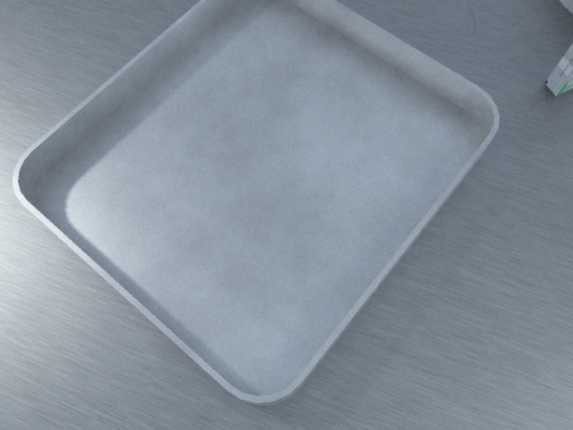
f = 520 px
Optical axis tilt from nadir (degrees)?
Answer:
23
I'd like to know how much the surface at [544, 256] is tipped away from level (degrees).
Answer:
0
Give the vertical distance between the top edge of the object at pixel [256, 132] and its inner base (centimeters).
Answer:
1.8
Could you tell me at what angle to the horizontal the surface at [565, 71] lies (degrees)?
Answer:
90
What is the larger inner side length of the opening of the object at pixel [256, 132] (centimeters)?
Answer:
18.6
